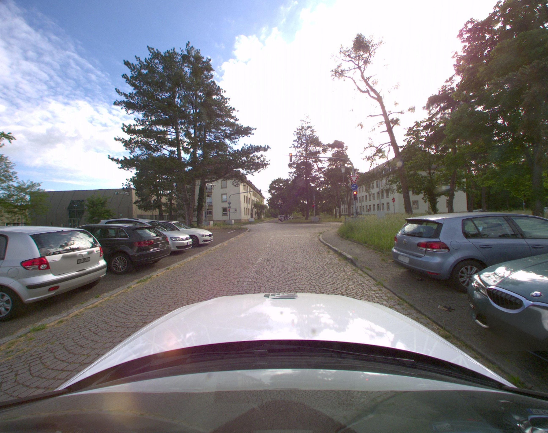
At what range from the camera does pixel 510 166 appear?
15712mm

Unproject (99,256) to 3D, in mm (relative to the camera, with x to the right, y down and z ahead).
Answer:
(-3977, 915, 4578)

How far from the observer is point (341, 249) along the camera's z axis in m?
8.22

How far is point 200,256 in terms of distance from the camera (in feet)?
30.4

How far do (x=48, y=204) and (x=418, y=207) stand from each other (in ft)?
244

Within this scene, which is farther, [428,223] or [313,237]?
[313,237]

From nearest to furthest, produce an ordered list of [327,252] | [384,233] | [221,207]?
[384,233] < [327,252] < [221,207]

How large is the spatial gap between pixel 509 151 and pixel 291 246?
19.0 m

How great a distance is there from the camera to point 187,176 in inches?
774

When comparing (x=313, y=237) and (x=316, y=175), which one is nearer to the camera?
(x=313, y=237)

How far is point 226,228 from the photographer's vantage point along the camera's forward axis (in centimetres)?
2478

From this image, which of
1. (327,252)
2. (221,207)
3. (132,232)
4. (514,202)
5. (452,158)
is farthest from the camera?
(514,202)

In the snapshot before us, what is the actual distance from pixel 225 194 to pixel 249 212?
13674 mm

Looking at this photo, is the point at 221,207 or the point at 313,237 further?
the point at 221,207

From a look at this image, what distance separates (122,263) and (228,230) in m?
18.1

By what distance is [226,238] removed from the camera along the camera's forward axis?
52.0ft

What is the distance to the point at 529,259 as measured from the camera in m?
2.60

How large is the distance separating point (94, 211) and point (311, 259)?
49.4 m

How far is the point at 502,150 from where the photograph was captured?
57.4 feet

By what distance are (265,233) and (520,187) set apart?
22254mm

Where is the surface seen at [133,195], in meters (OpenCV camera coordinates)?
(-38.18, -5.14, 54.11)

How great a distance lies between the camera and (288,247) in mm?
10269

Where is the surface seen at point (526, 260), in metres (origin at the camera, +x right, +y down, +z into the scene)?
(3.08, 0.55, 2.53)
